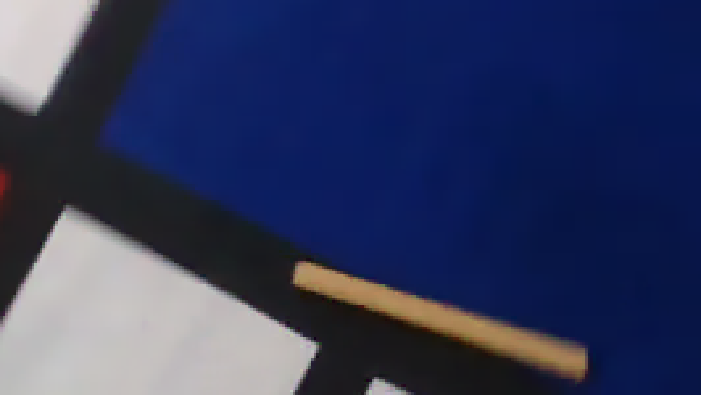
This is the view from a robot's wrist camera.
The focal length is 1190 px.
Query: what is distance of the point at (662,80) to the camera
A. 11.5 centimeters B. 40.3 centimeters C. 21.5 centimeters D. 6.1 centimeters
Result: B
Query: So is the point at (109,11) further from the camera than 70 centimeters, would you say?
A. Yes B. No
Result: B
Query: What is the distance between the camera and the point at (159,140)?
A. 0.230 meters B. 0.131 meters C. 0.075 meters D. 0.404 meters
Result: D
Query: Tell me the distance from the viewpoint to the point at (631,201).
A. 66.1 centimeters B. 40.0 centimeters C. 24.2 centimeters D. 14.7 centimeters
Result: B
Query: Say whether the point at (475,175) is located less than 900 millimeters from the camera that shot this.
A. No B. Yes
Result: B
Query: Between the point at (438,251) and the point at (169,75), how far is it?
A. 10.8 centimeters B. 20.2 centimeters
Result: A
